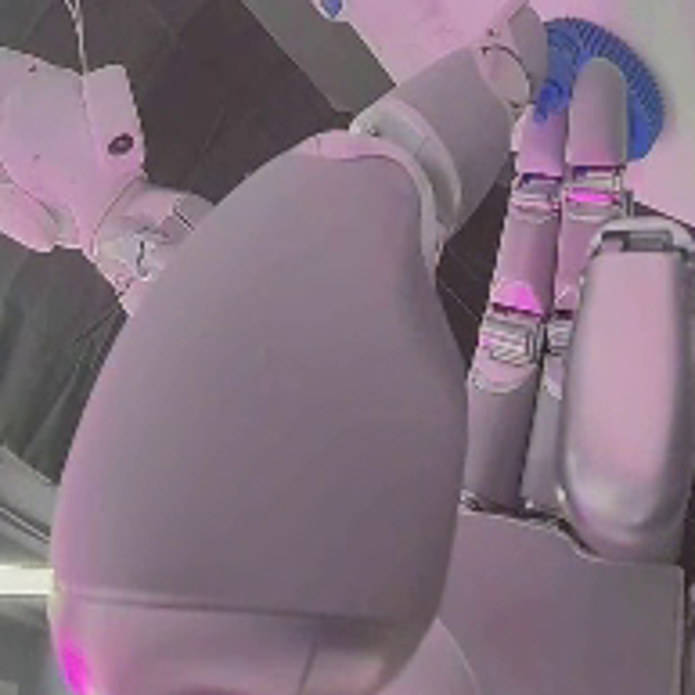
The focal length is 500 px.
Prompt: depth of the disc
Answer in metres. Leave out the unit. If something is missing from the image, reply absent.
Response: 0.13

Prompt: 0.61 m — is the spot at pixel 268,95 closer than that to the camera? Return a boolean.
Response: False

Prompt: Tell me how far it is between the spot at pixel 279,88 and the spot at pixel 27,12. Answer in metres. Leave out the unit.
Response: 0.72

